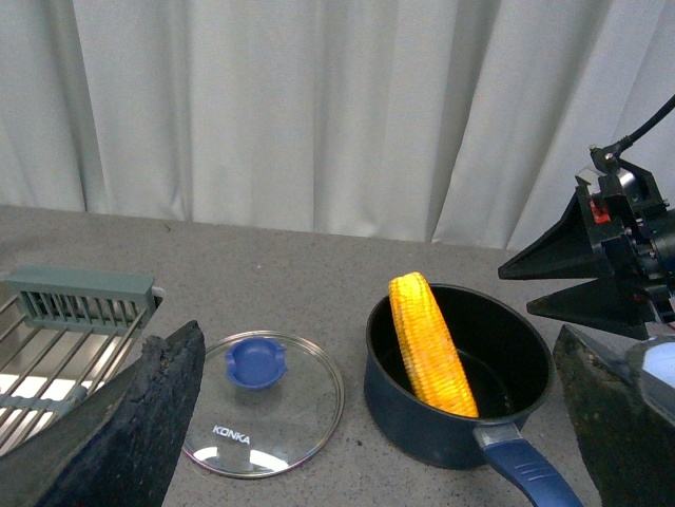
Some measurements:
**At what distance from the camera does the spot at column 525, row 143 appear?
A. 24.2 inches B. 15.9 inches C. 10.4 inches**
A

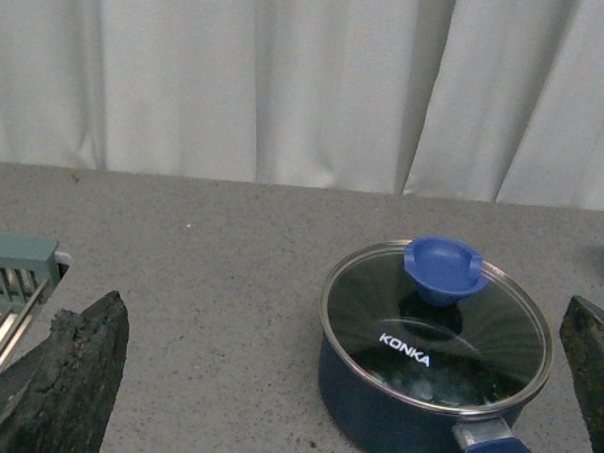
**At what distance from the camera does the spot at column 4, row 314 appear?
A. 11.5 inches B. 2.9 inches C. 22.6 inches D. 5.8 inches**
C

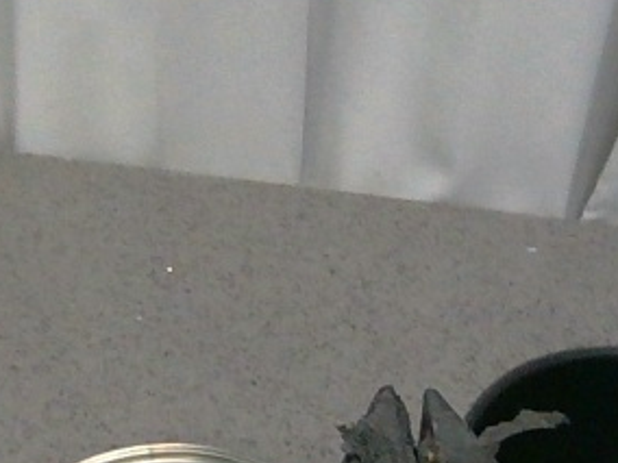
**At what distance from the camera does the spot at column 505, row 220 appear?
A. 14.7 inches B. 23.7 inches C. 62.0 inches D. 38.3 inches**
B

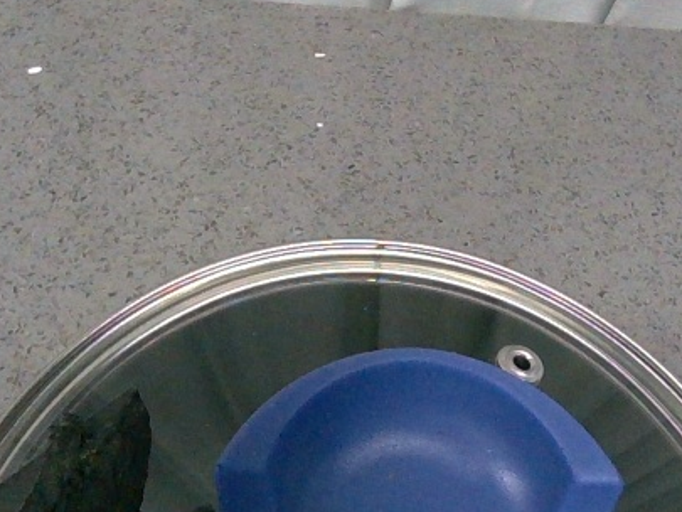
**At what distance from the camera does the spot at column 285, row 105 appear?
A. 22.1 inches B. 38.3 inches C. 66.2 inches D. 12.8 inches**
D

